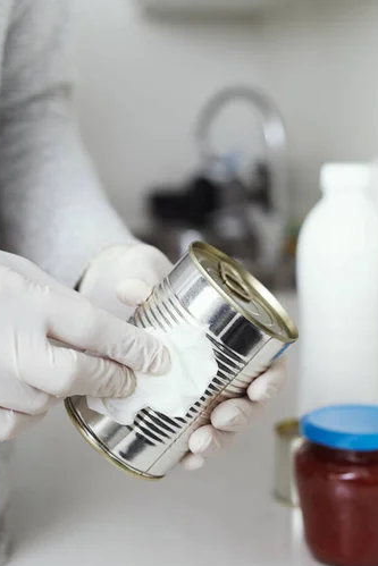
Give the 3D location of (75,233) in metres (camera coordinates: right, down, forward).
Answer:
(-0.10, -0.04, 0.68)

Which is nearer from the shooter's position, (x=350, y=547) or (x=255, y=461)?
(x=350, y=547)

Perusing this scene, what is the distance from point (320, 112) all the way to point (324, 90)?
57 mm

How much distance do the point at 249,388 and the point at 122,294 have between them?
0.39 feet

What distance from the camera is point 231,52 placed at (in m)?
2.12

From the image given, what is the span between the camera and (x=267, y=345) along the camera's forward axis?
0.47 meters

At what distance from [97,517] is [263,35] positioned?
1720mm

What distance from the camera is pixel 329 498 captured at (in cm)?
55

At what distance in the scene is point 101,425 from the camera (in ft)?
1.61

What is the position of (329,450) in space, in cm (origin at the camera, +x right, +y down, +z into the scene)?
(10, 12, 57)

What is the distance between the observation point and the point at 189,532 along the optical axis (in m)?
0.62

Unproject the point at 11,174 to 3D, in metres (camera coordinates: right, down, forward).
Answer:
(-0.16, -0.10, 0.75)

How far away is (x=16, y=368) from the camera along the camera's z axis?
465 mm

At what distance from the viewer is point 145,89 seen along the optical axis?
6.70 feet

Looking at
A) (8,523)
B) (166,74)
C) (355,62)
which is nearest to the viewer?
(8,523)

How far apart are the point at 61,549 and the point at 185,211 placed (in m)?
1.36

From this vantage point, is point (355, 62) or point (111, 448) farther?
point (355, 62)

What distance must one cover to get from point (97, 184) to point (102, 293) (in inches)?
5.7

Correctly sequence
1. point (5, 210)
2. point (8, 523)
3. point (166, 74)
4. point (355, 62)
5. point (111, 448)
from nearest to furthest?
point (111, 448)
point (8, 523)
point (5, 210)
point (355, 62)
point (166, 74)

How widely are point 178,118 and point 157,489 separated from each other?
1514 millimetres

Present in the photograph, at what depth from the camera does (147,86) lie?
6.70 feet

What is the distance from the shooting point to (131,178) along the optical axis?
2.07 metres

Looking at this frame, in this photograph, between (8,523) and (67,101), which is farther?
(67,101)
